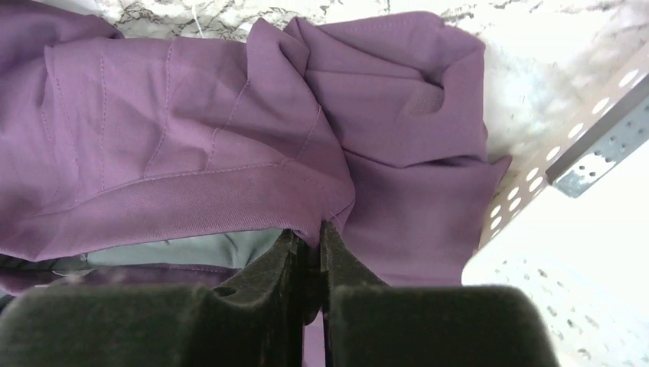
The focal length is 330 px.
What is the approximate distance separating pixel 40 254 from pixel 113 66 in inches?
4.84

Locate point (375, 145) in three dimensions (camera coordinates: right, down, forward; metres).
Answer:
(0.029, -0.023, 0.195)

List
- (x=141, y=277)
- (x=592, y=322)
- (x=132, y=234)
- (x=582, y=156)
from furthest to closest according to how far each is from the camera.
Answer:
(x=592, y=322), (x=141, y=277), (x=132, y=234), (x=582, y=156)

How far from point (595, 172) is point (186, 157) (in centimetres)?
18.3

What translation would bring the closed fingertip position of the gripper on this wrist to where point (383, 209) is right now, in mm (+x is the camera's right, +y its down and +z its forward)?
(39, -5, 48)

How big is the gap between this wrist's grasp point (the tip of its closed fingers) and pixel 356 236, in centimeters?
5.9

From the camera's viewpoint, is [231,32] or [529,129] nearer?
[529,129]

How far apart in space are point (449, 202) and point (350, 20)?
12.7 cm

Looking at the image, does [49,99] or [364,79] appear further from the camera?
[49,99]

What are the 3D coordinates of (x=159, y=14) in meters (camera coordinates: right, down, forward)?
(-0.129, -0.132, 0.254)

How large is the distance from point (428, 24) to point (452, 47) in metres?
0.019

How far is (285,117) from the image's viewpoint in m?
0.187

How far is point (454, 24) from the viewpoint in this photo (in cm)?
18.9

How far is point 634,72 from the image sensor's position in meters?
0.137

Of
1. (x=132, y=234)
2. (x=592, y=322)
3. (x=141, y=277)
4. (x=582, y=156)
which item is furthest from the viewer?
(x=592, y=322)

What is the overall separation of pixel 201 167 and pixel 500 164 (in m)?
0.168

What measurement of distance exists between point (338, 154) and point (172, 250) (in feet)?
0.350

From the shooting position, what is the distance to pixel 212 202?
0.149 meters

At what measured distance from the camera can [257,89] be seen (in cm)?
19.1

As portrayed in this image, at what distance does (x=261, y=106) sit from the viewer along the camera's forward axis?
0.187 m

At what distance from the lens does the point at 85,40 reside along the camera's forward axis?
22.5 cm

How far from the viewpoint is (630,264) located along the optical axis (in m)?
0.201

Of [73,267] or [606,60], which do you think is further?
[73,267]

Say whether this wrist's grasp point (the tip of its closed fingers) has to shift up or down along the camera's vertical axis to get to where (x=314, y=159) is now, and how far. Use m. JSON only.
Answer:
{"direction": "up", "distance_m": 0.033}

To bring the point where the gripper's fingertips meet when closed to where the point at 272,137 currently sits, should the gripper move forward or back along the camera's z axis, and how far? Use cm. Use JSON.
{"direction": "forward", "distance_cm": 3.3}

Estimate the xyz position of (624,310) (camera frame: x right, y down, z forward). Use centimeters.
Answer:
(19.2, 8.1, 21.2)

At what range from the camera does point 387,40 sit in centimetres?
20.0
